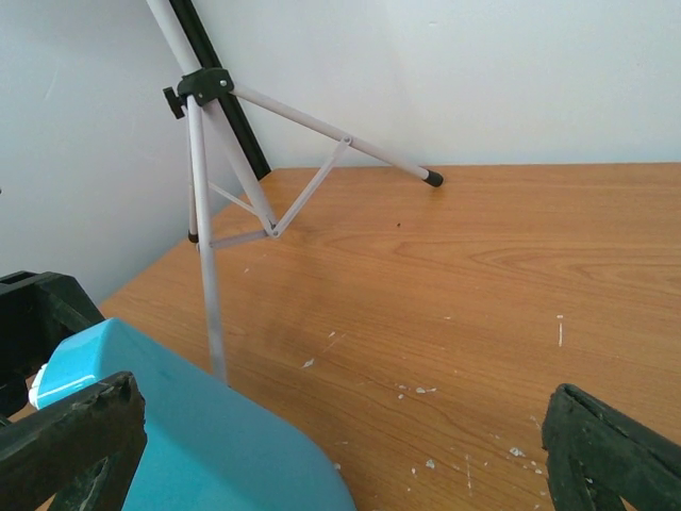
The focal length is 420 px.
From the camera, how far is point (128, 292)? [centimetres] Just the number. 64.4
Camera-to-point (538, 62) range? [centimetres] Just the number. 47.2
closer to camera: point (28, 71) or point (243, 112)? point (28, 71)
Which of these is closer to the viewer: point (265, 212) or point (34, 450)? point (34, 450)
